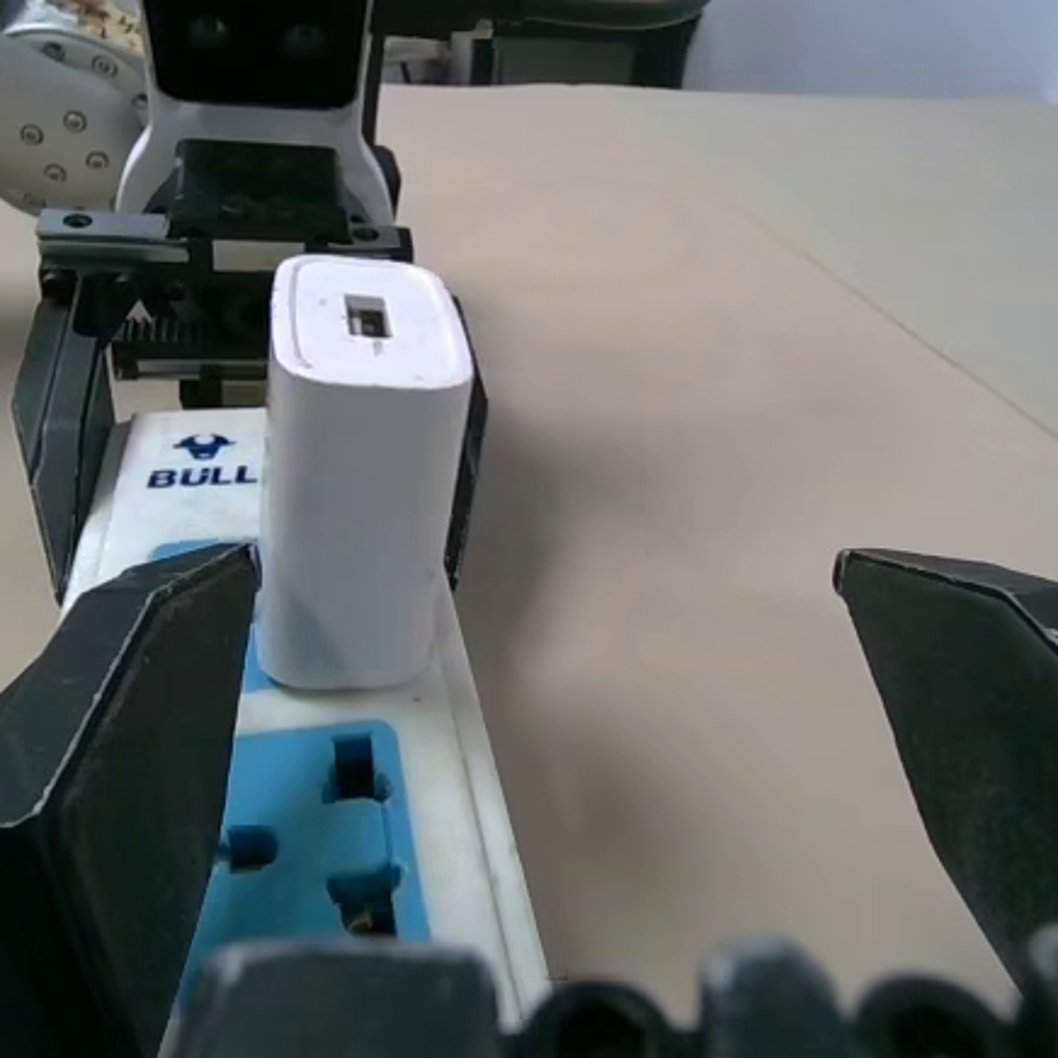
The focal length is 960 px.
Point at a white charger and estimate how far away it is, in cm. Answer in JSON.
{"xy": [370, 343], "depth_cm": 11.8}
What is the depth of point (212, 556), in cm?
9.2
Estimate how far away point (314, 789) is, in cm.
11.8
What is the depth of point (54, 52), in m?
0.244
